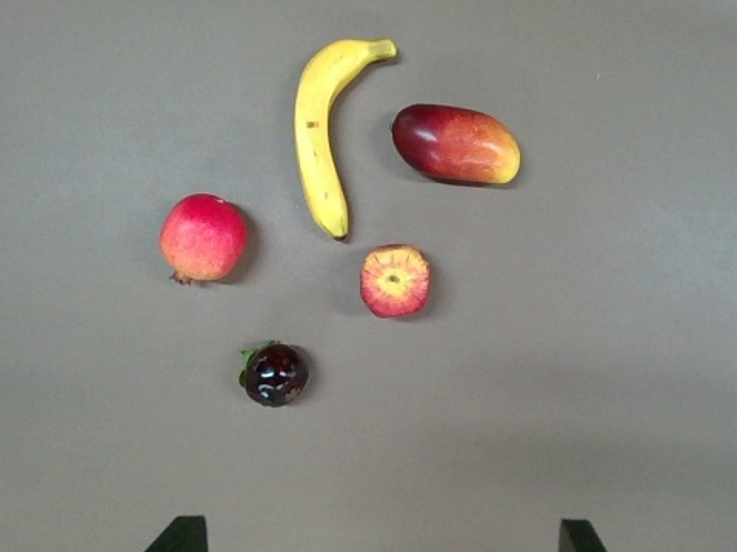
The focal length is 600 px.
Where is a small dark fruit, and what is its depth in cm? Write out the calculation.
Location: (273, 379)
Edge pixels: (240, 374), (308, 374)
Span in pixels = 308 - 240 = 68 px
Real span ≈ 6.3 cm
Depth = focal length · real span / span in pixels = 600 · 6.3 / 68 = 55.6 cm
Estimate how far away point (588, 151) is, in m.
0.588
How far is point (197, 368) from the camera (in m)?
0.602
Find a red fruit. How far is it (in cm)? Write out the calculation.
Location: (205, 232)
Edge pixels: (160, 239), (246, 239)
Span in pixels = 246 - 160 = 86 px
Real span ≈ 7.4 cm
Depth = focal length · real span / span in pixels = 600 · 7.4 / 86 = 51.6 cm
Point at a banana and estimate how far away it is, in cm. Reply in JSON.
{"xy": [339, 63], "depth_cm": 54.4}
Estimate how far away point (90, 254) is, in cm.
58.9
